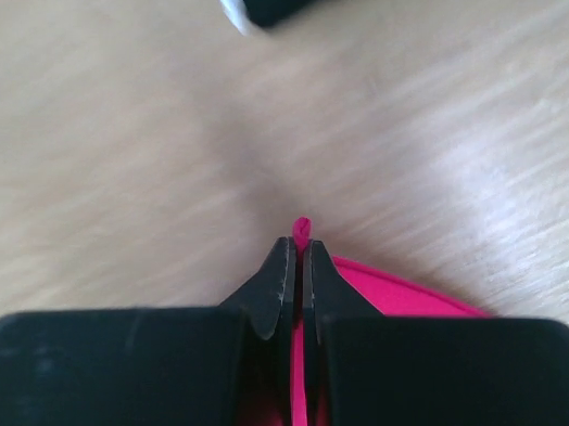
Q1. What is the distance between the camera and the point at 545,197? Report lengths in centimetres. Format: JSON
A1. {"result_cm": 20.7}

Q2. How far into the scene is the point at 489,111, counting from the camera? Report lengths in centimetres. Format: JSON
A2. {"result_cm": 20.4}

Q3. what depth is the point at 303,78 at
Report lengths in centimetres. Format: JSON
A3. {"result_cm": 21.6}

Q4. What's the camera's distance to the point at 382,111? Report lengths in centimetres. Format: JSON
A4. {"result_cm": 21.3}

